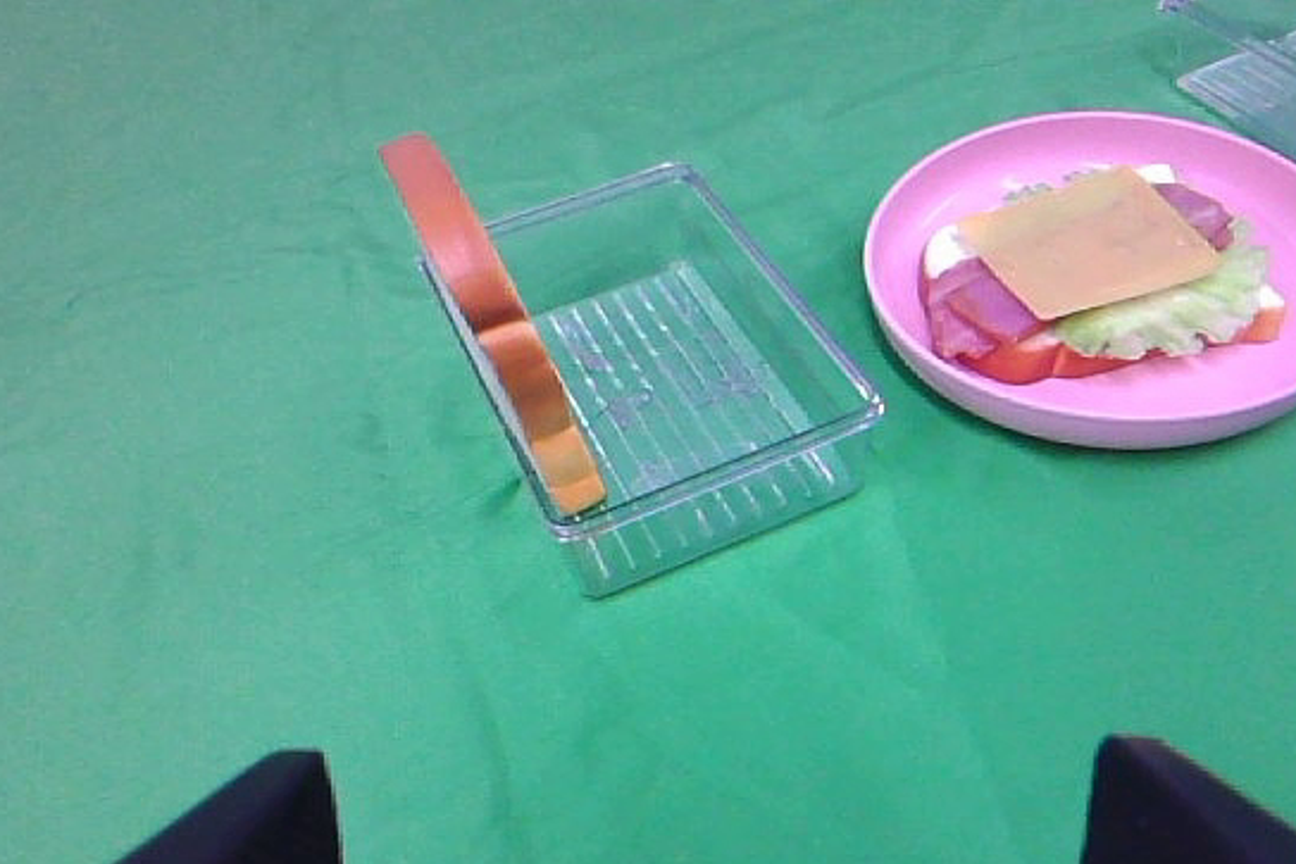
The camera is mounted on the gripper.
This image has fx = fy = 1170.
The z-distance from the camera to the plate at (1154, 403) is 48.3 cm.
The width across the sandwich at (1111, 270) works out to 14.0 cm.
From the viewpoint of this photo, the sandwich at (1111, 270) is 49.0 cm away.
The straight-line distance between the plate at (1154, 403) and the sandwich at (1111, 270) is 5.9 cm.
